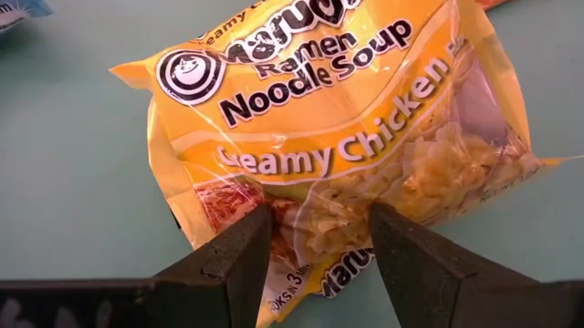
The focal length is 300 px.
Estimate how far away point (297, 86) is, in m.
0.09
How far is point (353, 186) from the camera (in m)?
0.09
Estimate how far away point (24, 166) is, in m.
0.14
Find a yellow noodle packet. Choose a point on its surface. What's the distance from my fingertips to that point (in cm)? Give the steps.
Where the fingertips would meet: at (321, 218), depth ≈ 11.0 cm
Yellow noodle packet: at (338, 137), depth ≈ 8.8 cm
Ahead = object depth - fingertip depth = 8.8 - 11.0 = -2.2 cm
Right of the fingertips ≈ 0.3 cm
Down from the fingertips ≈ -2.8 cm
Total distance = √(ahead² + right² + down²) = √((-2.2)² + 0.3² + (-2.8)²) = 3.6 cm
